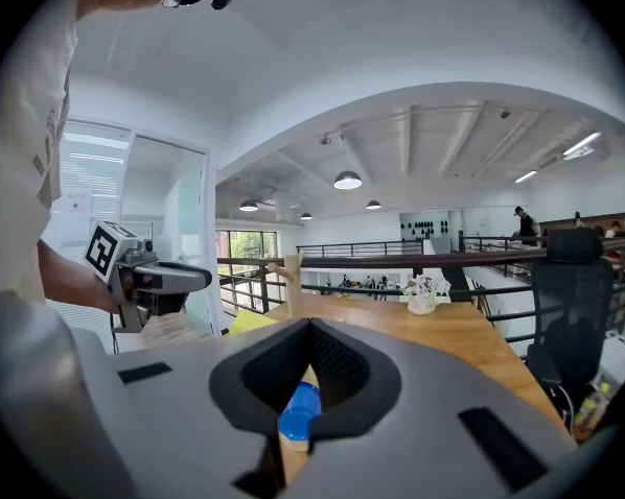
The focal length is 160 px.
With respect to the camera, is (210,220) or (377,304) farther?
(210,220)

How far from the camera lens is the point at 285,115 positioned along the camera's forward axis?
1225 millimetres

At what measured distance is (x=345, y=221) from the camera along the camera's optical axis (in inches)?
263.78

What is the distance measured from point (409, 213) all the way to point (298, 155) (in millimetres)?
5387

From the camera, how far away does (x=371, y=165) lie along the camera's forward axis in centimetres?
492.1

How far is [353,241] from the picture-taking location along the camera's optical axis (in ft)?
21.977

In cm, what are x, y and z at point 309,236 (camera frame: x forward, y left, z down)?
(737.0, 12.4, -61.8)

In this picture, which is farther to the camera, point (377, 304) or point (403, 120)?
point (403, 120)

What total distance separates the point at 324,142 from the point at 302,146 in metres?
1.403

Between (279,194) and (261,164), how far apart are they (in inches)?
70.89

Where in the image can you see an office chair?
(575,281)

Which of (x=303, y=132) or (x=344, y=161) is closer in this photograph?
(x=303, y=132)

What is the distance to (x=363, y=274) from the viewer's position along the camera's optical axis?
6.557 meters

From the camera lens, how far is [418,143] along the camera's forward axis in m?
3.419

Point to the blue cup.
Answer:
(299, 416)

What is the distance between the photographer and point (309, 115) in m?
1.087

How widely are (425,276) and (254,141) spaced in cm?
192.4

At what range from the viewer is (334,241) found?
696.0 centimetres

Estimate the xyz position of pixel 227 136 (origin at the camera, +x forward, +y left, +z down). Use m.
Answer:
(1.785, 1.233, -1.620)
